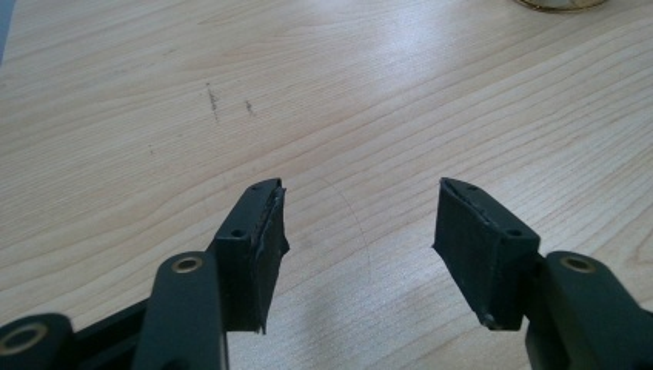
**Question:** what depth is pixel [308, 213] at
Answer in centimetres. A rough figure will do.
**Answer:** Roughly 16 cm.

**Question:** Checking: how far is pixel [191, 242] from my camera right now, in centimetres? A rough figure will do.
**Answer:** Roughly 16 cm.

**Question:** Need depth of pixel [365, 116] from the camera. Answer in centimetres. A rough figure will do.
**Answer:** Roughly 19 cm.

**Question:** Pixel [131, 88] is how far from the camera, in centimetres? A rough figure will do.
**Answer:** Roughly 24 cm.

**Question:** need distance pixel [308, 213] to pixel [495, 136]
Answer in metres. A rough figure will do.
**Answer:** Roughly 0.11 m.

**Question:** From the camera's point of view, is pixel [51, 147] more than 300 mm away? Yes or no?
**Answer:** No.

